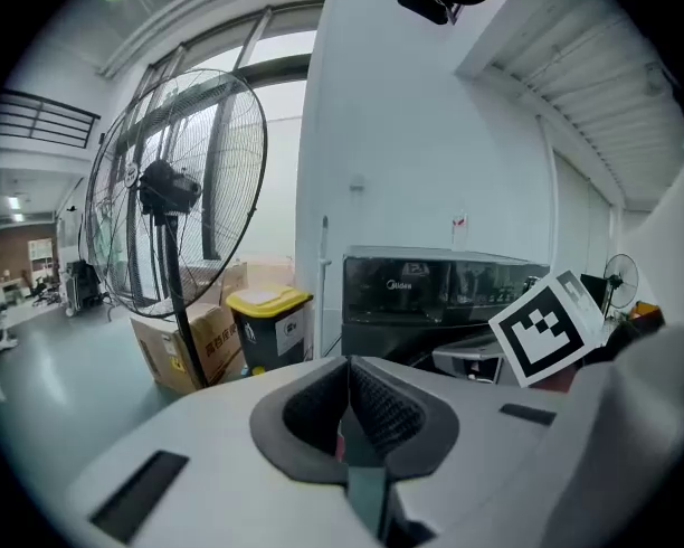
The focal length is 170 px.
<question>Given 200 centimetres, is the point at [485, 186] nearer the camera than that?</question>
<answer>yep</answer>
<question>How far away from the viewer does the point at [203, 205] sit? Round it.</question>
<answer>136 centimetres</answer>
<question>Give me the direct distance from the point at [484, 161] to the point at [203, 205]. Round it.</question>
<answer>255 centimetres</answer>
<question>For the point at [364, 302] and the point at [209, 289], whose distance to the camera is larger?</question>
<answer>the point at [209, 289]</answer>
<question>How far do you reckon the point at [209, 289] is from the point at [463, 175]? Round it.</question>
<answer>199 centimetres</answer>
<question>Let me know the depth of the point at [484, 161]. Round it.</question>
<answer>94 centimetres</answer>
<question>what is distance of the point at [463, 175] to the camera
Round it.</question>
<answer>98 centimetres</answer>
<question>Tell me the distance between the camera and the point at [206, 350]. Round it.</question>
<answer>82 centimetres</answer>
